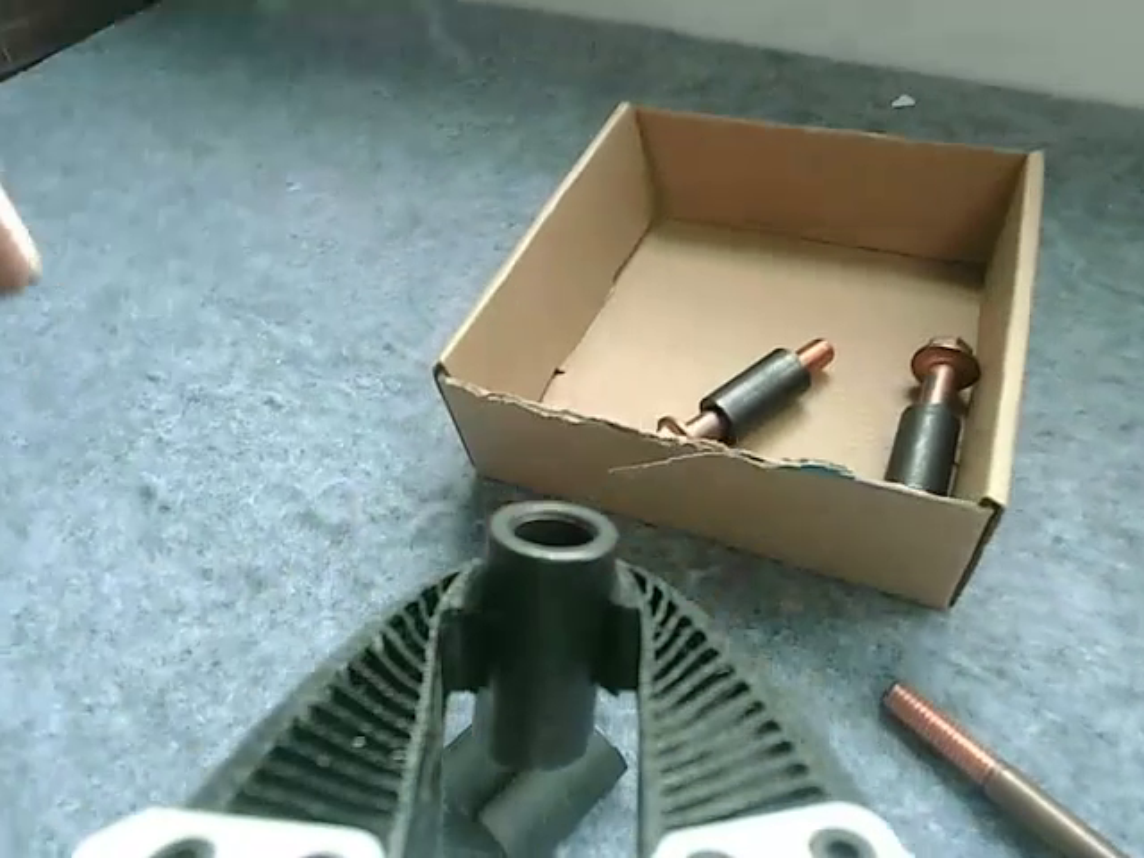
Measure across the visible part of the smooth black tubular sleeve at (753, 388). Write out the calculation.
True span ≈ 1.7 cm
Endpoints: (742, 372), (772, 415)
Span in pixels = √((772 − 742)² + (415 − 372)²) = 52 px
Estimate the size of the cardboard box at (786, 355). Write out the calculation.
True span ≈ 15.3 cm
Endpoints: (468, 316), (1022, 384)
Span in pixels = √((1022 − 468)² + (384 − 316)²) = 558 px
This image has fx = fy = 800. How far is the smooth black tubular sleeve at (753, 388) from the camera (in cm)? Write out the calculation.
Distance = focal length × true span ÷ span in pixels = 800 × 1.7 ÷ 52 = 26.2 cm
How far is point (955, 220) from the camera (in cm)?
29.7
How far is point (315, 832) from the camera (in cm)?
7.2
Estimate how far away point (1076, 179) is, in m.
0.338
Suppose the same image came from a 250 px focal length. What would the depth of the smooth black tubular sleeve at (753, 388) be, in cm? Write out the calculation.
Distance = focal length × true span ÷ span in pixels = 250 × 1.7 ÷ 52 = 8.2 cm
